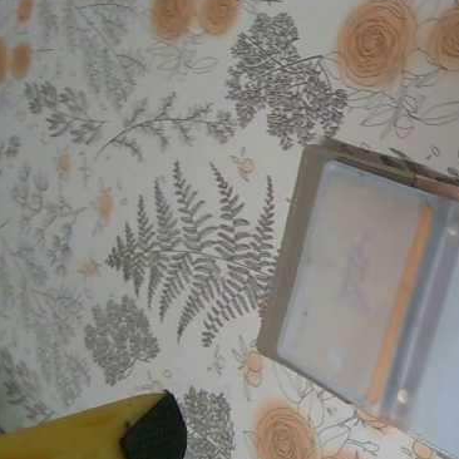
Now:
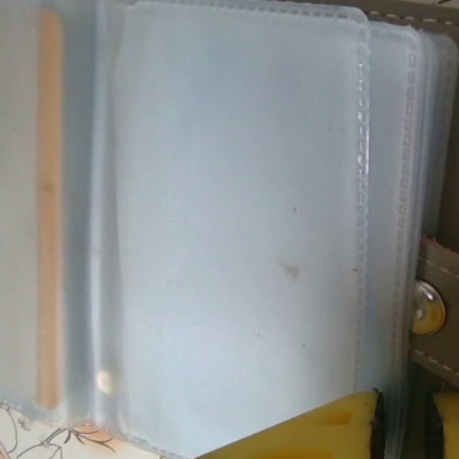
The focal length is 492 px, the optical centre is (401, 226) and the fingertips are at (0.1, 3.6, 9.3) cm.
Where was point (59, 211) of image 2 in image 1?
[407, 300]
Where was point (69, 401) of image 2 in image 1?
[382, 403]
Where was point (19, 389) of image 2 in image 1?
[356, 390]
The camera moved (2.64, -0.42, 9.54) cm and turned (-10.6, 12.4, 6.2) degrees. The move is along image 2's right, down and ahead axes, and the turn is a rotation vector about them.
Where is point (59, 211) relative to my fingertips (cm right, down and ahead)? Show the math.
Same point in image 1: (407, 300)
Lens distortion: small
With the camera's turn undone = (407, 300) rotated by (10.6, -12.4, -6.2) degrees = (303, 214)
Disparity in x = 303 − 59 = 244 px
Pixels from centre = 303 − 401 = -98 px
Depth = (focal length × move right − pixels from centre × move ahead) / disparity = (492 × 2.64 − (-98) × 9.54) / 244 = (1298.88 − (-934.92)) / 244 = 2233.8 / 244 = 9.2 cm
Right of the camera = (x − centre x) × depth / focal length = (59 − 401) × 9.2 / 492 = -6.4 cm
Down from the camera = (y − centre y) × depth / focal length = (211 − 226) × 9.2 / 492 = -0.3 cm
Offset = (right, down, depth) − fingertips = (-6.4, -0.3, 9.2) − (0.1, 3.6, 9.3) = (-6.5, -3.9, -0.1) cm
Between the fingers? no
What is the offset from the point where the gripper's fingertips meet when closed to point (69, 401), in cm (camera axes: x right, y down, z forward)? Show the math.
Same point in image 1: (382, 403)
Lens distortion: small
With the camera's turn undone = (382, 403) rotated by (10.6, -12.4, -6.2) degrees = (291, 316)
Disparity in x = 291 − 69 = 222 px
Pixels from centre = 291 − 401 = -110 px
Depth = (focal length × move right − pixels from centre × move ahead) / disparity = (492 × 2.64 − (-110) × 9.54) / 222 = (1298.88 − (-1049.4)) / 222 = 2348.28 / 222 = 10.6 cm
Right of the camera ≈ -7.3 cm
Down from the camera ≈ 3.8 cm
Offset = (right, down, depth) − fingertips = (-7.3, 3.8, 10.6) − (0.1, 3.6, 9.3) = (-7.4, 0.2, 1.3) cm
Between the fingers? no
